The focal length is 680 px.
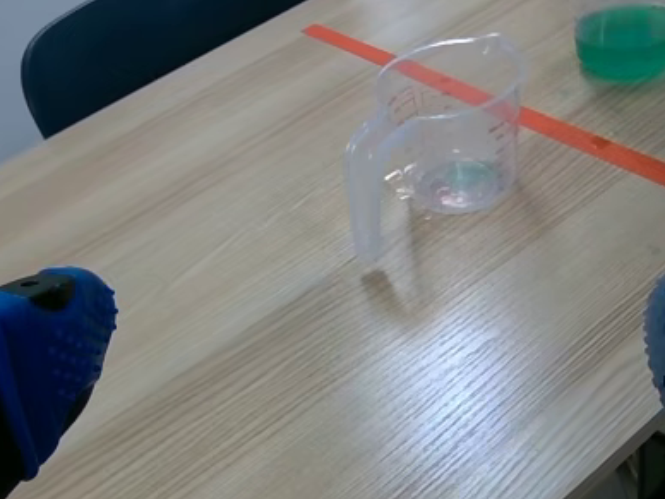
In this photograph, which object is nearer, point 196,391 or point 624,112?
point 196,391

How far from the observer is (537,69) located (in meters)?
0.553

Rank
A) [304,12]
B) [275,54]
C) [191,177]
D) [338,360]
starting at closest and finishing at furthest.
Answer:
[338,360] < [191,177] < [275,54] < [304,12]

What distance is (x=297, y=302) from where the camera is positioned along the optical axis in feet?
1.394

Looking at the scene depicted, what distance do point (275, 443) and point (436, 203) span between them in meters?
0.189

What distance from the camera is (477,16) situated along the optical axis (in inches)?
25.64

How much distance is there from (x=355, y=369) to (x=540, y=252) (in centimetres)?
13.3

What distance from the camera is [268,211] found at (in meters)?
0.502

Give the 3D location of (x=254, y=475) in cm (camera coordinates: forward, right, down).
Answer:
(34.0, -4.0, 11.6)

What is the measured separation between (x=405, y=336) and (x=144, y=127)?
38.4 cm

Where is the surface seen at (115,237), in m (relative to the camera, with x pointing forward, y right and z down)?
(0.526, -0.170, -0.009)

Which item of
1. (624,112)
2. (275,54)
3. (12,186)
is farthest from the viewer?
(275,54)

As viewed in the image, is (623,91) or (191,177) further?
(191,177)

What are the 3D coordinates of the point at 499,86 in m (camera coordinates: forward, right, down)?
(0.437, 0.107, -0.105)

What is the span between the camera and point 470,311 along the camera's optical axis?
0.385m

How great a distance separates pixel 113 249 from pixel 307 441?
24.9cm

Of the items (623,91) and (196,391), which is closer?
(196,391)

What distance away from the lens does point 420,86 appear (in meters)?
0.457

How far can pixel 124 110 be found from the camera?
2.255ft

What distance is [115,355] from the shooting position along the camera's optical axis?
429mm

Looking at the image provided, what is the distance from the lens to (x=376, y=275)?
1.393ft

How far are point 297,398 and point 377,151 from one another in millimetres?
150

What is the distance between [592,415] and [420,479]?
0.088 meters
